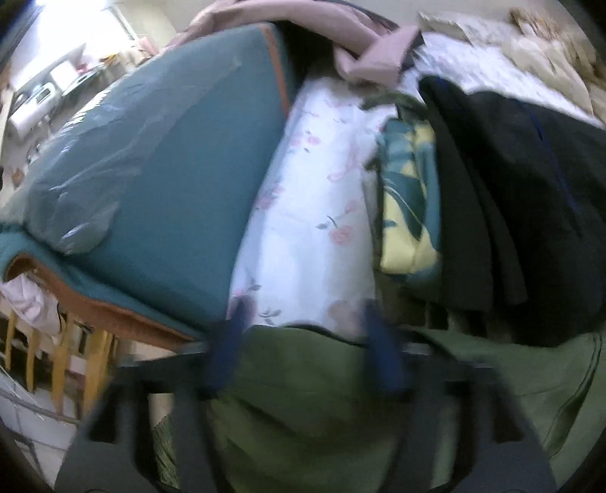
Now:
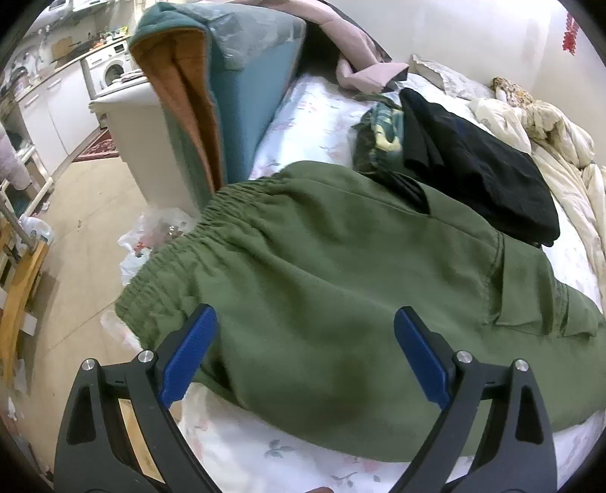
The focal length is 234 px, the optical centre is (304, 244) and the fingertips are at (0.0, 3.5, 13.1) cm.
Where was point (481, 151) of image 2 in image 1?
[580, 178]
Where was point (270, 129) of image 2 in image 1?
[253, 209]
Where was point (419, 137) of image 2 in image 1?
[472, 207]
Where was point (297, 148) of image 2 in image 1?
[284, 244]
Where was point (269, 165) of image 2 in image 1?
[248, 290]
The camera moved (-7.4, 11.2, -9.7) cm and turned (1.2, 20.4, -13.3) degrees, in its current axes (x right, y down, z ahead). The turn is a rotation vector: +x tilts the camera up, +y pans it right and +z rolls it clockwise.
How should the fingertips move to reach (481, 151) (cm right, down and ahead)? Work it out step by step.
In image 1: (580, 178)
Lens distortion: too large to triangulate
Depth by eye ≈ 19.7 cm
Right of the camera ≈ 20.5 cm
Down from the camera ≈ -10.7 cm
From the fingertips = (right, down, depth) − fingertips = (20.5, -10.7, 19.7) − (0.0, 3.5, 13.1) = (20.5, -14.2, 6.6) cm
Would the fingertips close on that exact spot? no
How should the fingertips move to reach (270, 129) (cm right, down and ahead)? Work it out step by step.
In image 1: (253, 209)
Lens distortion: small
Without the rotation = (253, 209) rotated by (-1.2, -20.4, 13.3) degrees = (166, 186)
Disparity in x = 166 − 270 = -104 px
Pixels from centre = 166 − 304 = -138 px
Depth = (focal length × move right − pixels from centre × move ahead) ÷ disparity = (234 × (-7.4) − (-138) × (-9.7)) ÷ (-104) = (-1731.6 − 1338.6) ÷ (-104) = -3070.2 ÷ (-104) = 29.5 cm
Right of the camera ≈ -4.7 cm
Down from the camera ≈ -15.8 cm
From the fingertips = (right, down, depth) − fingertips = (-4.7, -15.8, 29.5) − (0.0, 3.5, 13.1) = (-4.7, -19.3, 16.4) cm
Would the fingertips close on that exact spot? no
